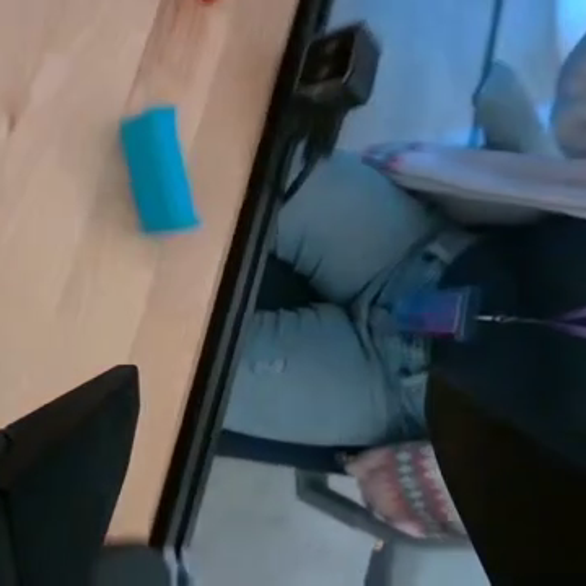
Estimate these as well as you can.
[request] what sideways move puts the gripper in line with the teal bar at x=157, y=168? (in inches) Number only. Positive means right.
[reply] -1.9
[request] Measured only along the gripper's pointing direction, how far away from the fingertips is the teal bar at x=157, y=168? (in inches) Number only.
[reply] 6.9
